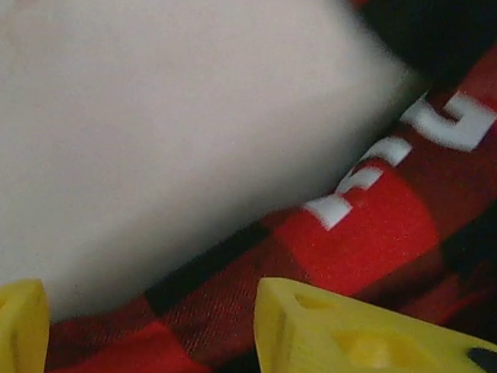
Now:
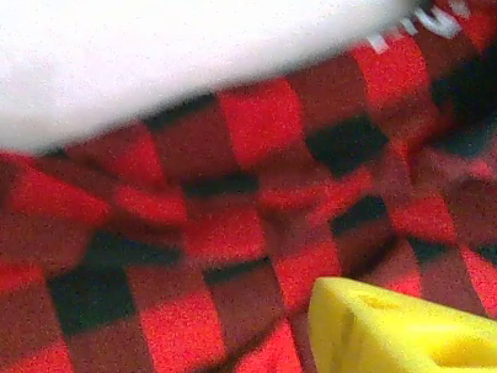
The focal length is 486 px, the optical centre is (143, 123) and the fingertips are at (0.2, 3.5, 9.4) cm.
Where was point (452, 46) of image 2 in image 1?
[480, 165]
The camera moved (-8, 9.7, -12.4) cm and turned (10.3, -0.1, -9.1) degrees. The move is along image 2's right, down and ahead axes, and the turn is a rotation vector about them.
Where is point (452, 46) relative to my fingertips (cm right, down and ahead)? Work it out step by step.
Same point in image 1: (480, 165)
Lens distortion: small
Corrected for the turn = (480, 165) rotated by (-10.3, 0.1, 9.1) degrees = (477, 311)
Disparity in y = 311 − 46 = 265 px
Pixels from centre = 311 − 123 = 188 px
Depth = (focal length × move down − pixels from centre × move ahead) ÷ disparity = (486 × 9.7 − 188 × (-12.4)) ÷ 265 = (4714.2 − (-2331.2)) ÷ 265 = 7045.4 ÷ 265 = 26.6 cm
Right of the camera ≈ 17.1 cm
Down from the camera ≈ -4.3 cm
From the fingertips = (right, down, depth) − fingertips = (17.1, -4.3, 26.6) − (0.2, 3.5, 9.4) = (16.9, -7.8, 17.2) cm
Between the fingers? no
